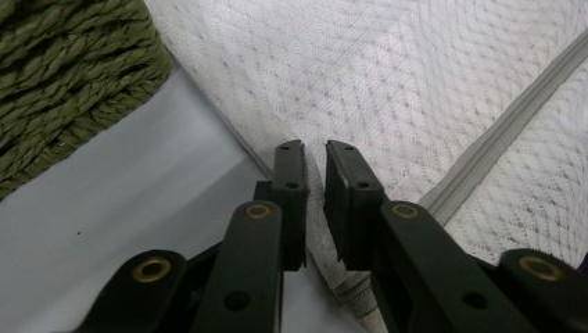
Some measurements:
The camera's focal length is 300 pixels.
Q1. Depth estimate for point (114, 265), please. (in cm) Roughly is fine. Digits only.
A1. 10

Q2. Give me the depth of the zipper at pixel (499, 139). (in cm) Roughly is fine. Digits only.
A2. 13

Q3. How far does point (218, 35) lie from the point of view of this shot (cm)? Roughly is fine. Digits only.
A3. 11

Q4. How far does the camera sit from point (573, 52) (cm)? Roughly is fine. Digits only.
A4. 14

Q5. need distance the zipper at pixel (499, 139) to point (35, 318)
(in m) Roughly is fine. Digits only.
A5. 0.18

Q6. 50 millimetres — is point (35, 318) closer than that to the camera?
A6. no

